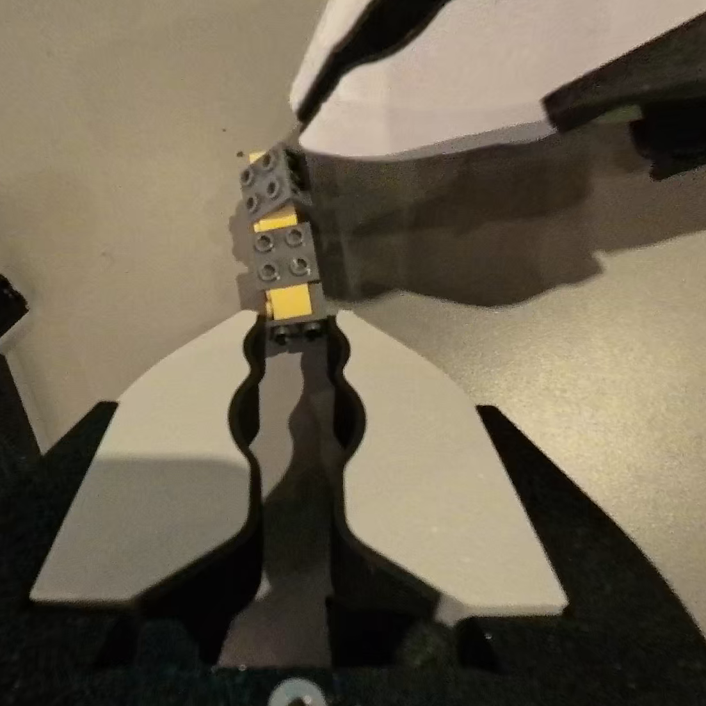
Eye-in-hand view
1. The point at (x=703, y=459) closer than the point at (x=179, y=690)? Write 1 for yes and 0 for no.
0
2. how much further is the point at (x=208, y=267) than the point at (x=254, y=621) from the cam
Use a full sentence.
Along the optical axis, the point at (x=208, y=267) lies beyond the point at (x=254, y=621) by 0.025 meters.
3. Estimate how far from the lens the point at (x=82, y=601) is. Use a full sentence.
The z-distance from the camera to the point at (x=82, y=601) is 0.059 meters.
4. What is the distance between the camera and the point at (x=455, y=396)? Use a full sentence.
The point at (x=455, y=396) appears at a camera distance of 0.100 meters.
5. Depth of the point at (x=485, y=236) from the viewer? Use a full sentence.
From the lens, the point at (x=485, y=236) is about 0.155 meters away.
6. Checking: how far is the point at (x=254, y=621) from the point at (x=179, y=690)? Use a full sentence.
The straight-line distance between the point at (x=254, y=621) and the point at (x=179, y=690) is 0.087 meters.
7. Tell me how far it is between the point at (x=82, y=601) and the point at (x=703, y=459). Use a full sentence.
A straight line from the point at (x=82, y=601) to the point at (x=703, y=459) would be 0.143 meters long.
